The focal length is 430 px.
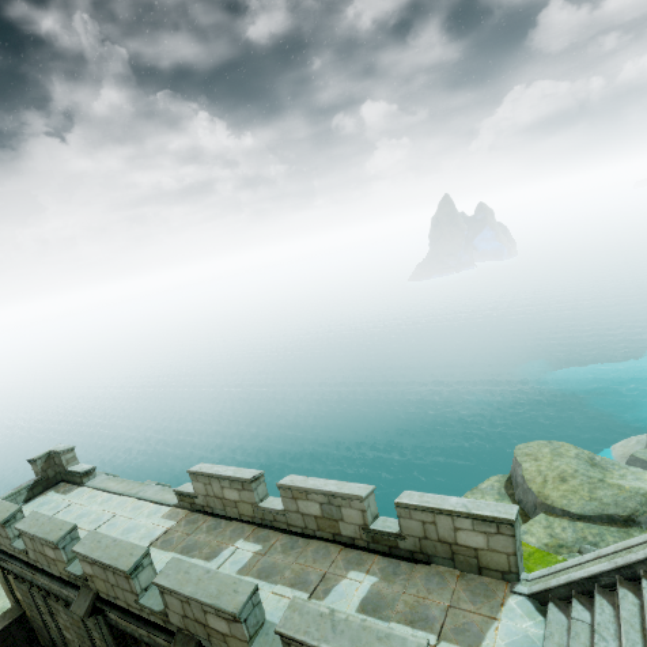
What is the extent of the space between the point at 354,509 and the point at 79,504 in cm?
1053

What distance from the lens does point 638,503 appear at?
14550 millimetres

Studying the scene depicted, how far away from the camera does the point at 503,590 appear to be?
781 cm

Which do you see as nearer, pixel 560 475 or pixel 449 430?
pixel 560 475

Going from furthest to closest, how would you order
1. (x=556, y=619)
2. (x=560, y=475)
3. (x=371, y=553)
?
(x=560, y=475)
(x=371, y=553)
(x=556, y=619)

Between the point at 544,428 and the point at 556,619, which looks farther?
the point at 544,428

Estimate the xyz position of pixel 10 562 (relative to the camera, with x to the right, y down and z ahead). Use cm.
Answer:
(-941, 720, 1170)

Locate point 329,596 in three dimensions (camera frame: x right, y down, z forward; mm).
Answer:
(110, 5584, 8328)

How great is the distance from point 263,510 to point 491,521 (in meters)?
5.67

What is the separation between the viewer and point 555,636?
260 inches

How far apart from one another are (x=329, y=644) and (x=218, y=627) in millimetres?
2450

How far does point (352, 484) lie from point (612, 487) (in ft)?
36.3

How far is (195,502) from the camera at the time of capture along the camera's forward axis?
12207mm

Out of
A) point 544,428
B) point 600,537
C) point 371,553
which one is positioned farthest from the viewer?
point 544,428

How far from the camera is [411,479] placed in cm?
6365

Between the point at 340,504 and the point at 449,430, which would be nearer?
the point at 340,504

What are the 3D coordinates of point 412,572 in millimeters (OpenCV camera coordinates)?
(1799, 5156, 8557)

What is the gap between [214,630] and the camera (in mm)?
7193

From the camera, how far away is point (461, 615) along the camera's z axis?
7.45 m

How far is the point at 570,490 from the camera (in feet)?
52.1

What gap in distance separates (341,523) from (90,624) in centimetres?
787

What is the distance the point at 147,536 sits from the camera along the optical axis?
37.4 ft

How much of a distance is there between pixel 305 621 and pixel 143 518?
8.22 m
